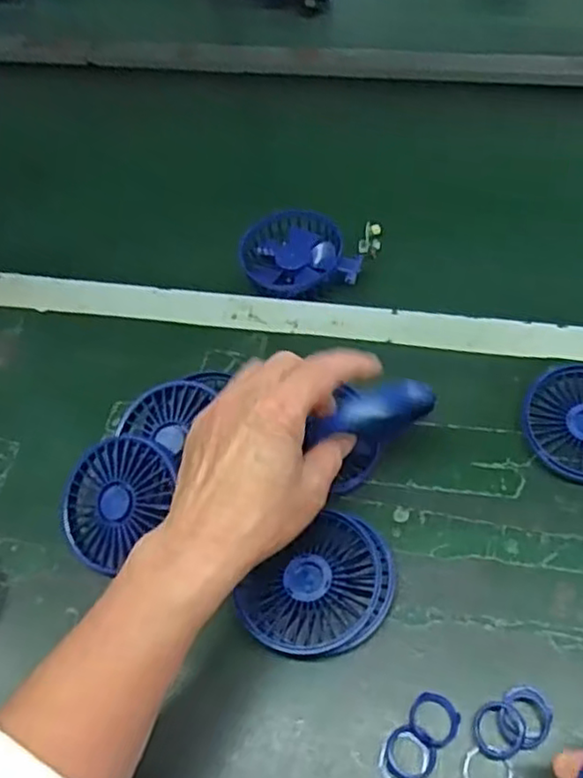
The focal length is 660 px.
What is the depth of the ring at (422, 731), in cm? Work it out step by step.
Edge pixels: (412, 703), (456, 736)
Real span ≈ 3.0 cm
Span in pixels = √((456 - 412)² + (736 - 703)²) = 55 px
Distance from the camera = focal length × real span / span in pixels = 660 × 3.0 / 55 = 36.0 cm
